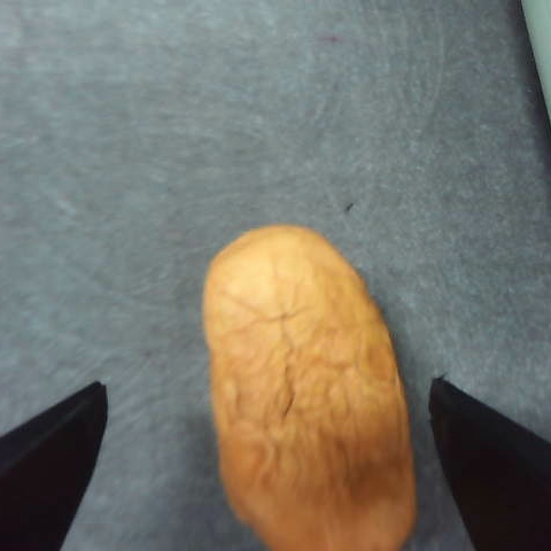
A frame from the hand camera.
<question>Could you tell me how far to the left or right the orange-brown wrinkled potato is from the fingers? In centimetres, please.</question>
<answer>0.9 to the right</answer>
